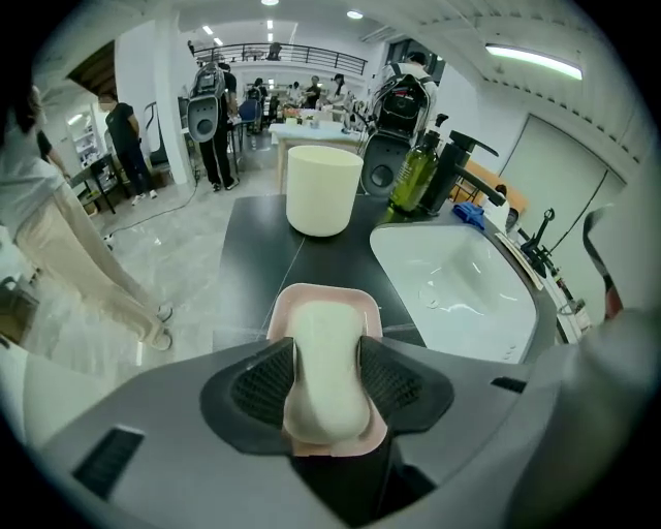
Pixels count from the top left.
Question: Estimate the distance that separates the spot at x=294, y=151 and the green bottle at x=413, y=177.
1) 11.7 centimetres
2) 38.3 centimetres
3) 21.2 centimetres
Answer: 3

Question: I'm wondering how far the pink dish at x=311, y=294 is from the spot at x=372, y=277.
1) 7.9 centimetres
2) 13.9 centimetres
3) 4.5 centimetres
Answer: 1

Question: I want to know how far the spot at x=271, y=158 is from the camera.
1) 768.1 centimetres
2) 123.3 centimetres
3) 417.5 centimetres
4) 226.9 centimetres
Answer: 4

